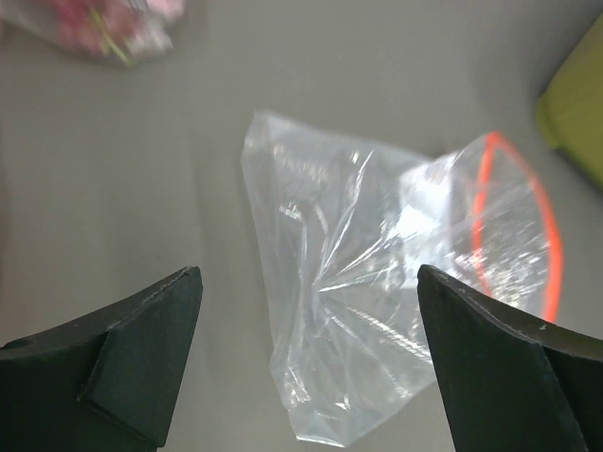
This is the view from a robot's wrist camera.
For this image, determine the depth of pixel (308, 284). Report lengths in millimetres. 333 millimetres
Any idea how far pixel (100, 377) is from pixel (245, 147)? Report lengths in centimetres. 28.8 centimetres
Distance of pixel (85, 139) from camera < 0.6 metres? yes
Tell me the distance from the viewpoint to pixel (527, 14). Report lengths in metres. 0.477 metres
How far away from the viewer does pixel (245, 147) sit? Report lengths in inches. 13.6 inches
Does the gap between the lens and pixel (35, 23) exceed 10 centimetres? yes
